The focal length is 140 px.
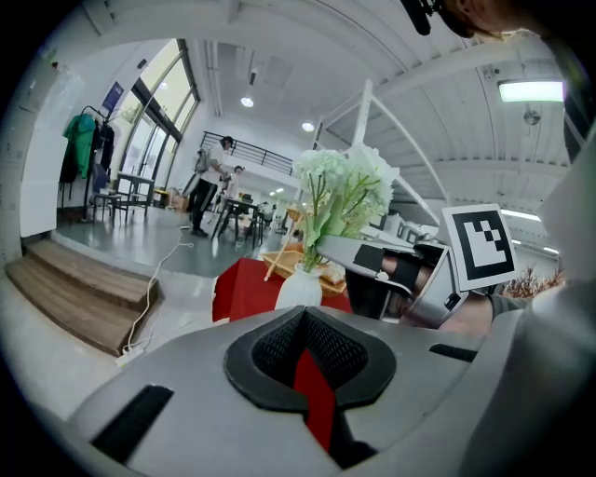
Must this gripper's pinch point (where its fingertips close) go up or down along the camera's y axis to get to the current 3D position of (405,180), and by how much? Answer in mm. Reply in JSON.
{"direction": "up", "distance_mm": 773}

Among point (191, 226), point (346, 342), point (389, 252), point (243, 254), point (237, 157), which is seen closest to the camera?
point (346, 342)

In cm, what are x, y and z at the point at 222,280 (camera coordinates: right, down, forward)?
(-30.7, 16.9, 49.5)

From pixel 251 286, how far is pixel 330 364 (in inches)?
11.81

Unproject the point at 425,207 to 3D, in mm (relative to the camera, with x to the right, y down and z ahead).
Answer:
(1143, -279, 1040)

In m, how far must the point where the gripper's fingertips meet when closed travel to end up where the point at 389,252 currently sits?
0.080

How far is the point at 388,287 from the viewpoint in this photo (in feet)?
0.367

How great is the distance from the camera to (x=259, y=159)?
5081mm

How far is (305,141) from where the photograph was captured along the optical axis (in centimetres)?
538.9

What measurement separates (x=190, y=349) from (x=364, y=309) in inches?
6.66

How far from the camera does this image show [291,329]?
86 millimetres

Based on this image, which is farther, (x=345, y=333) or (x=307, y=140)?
(x=307, y=140)

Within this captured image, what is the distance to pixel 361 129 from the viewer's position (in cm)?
61.8

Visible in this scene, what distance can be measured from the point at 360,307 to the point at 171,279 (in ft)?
4.508

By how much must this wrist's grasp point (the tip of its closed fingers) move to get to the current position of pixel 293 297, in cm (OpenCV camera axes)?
(-1.7, 1.9, 5.2)

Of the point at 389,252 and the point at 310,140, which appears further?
the point at 310,140

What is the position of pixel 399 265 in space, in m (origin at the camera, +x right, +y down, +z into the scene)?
(0.086, 0.025, 0.107)

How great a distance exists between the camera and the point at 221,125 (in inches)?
165.73

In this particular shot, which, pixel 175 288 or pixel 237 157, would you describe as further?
pixel 237 157

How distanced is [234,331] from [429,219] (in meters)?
1.927

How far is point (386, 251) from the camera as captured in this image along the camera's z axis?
0.112 meters

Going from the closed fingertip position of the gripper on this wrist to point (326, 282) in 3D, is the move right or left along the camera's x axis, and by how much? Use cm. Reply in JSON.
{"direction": "right", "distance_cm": 7.0}

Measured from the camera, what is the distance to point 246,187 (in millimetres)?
5104

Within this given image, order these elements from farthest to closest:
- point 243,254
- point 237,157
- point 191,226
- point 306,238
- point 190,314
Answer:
point 237,157, point 191,226, point 243,254, point 190,314, point 306,238

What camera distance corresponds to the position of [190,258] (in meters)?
1.234

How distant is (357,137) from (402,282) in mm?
791

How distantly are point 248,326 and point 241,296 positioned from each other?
237mm
